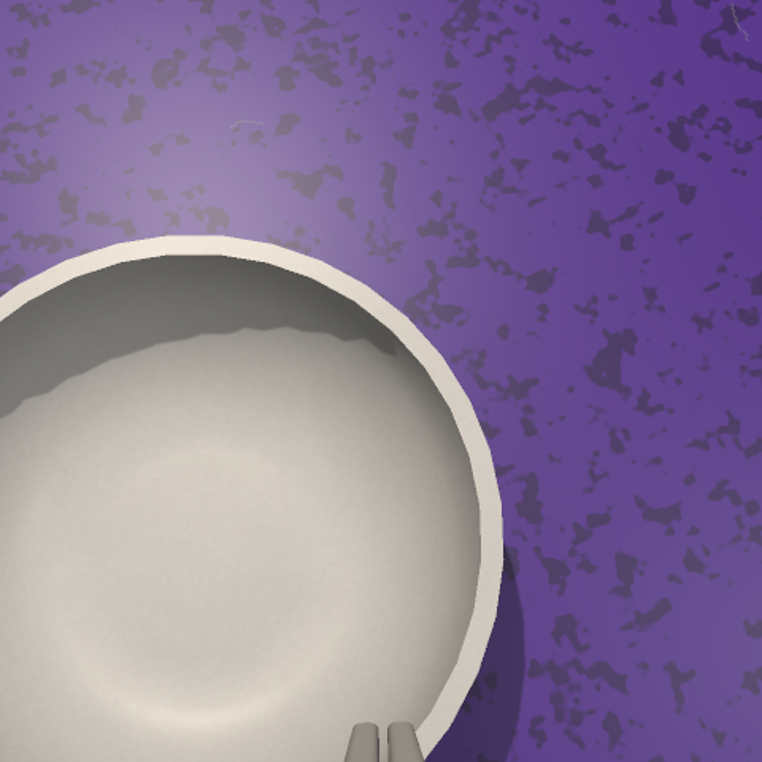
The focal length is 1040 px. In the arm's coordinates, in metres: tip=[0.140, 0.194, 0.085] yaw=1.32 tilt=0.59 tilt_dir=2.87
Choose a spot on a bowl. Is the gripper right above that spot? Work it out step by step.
Bowl: pixel (177, 519)
Where the gripper would land: (381, 748)
Offset right in the image ≈ -0.030 m
Offset up in the image ≈ 0.034 m
Image right, in the arm's axes = (cos(yaw), sin(yaw)) = (cos(1.32), sin(1.32)) = (0.248, 0.969)
Image up, in the arm's axes = (-sin(yaw), cos(yaw)) = (-0.969, 0.248)
Move = offset right × image right + offset up × image up = -0.030 × (0.248, 0.969) + 0.034 × (-0.969, 0.248) = (-0.040, -0.021) m
Target = tip + move = (0.140, 0.194) + (-0.040, -0.021) = (0.100, 0.173) m
Distance to move = √((-0.040)² + (-0.021)²) = 0.045 m
Lined up (within 0.02 m)? 0.045 ≥ 0.02, so no
